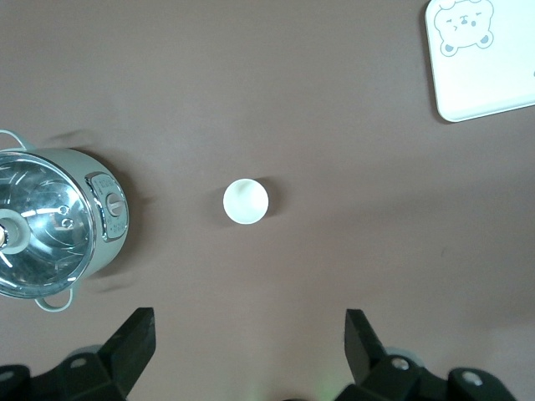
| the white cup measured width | 78 mm |
